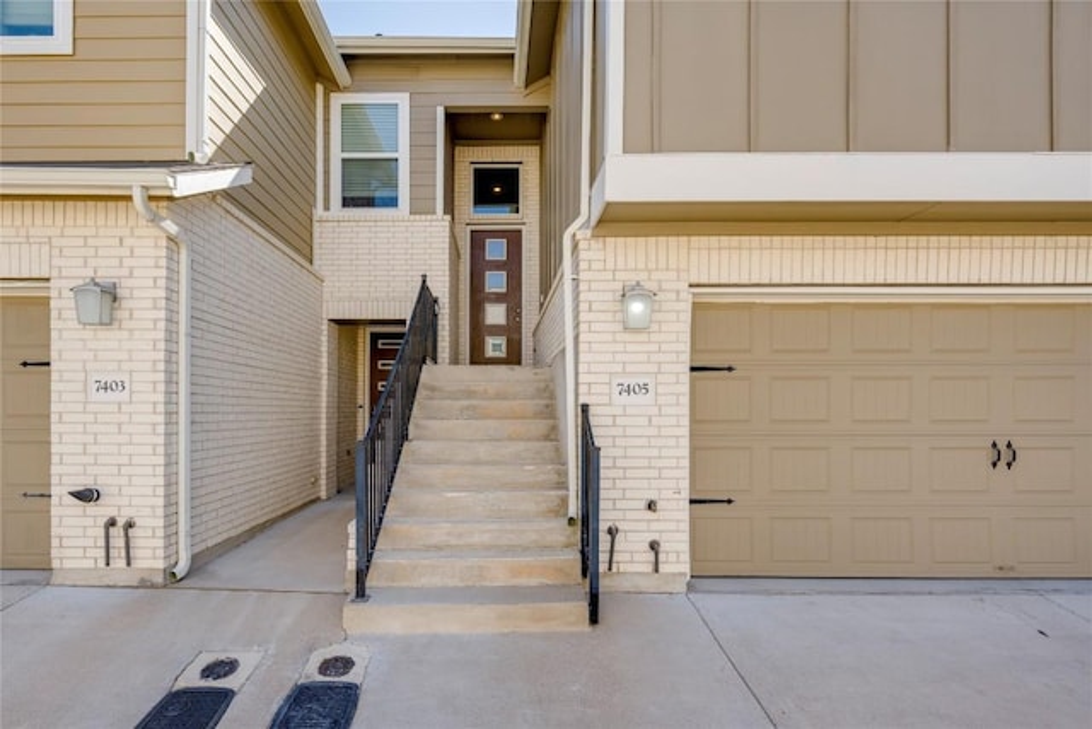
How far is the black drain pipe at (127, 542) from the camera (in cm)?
405.5
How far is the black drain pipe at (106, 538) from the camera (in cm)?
405.1
